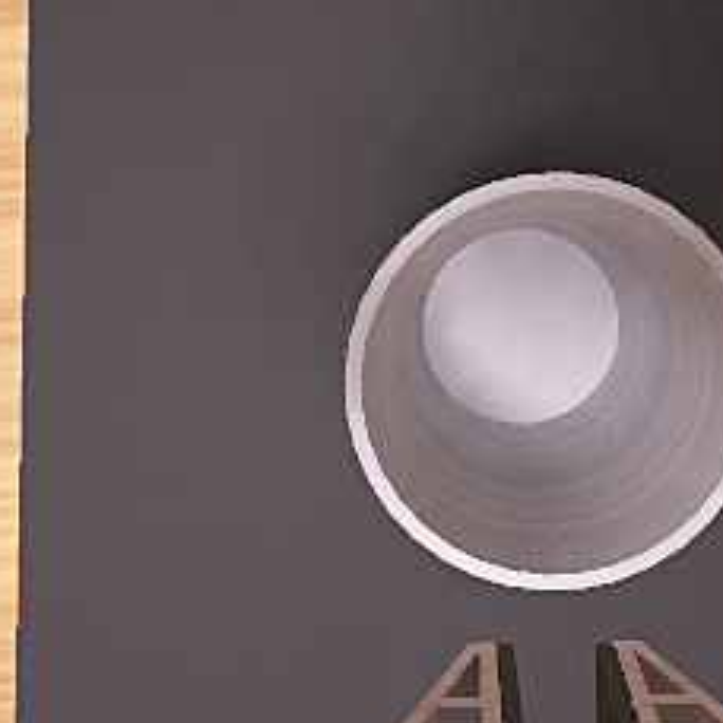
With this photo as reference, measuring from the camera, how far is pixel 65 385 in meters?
0.289

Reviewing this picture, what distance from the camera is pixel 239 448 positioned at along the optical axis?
29.0 cm

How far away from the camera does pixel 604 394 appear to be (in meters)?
0.271

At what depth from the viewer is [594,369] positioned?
0.276 meters

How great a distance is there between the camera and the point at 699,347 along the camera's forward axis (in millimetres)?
225

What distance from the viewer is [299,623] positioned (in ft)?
0.976
